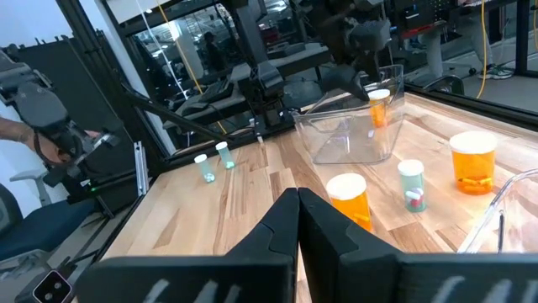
Figure out the distance from the fingertips to the pale teal bottle at (x=409, y=167).
I'd put it at 25.7 cm.
How much approach distance remains between the fingertips and the cap at (x=346, y=185)?
About 18.9 cm.
Do I correct left or right to get aligned with the cap at (x=346, y=185)?
Right, that's it.
